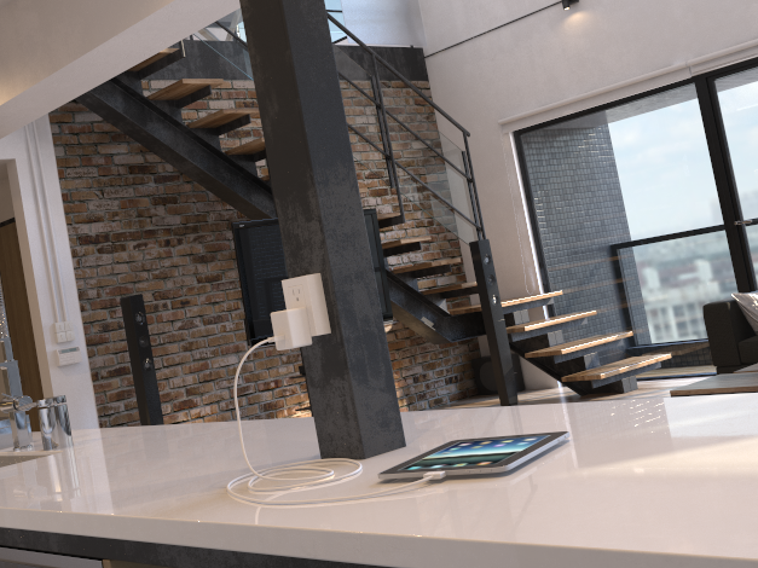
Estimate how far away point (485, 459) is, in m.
1.45
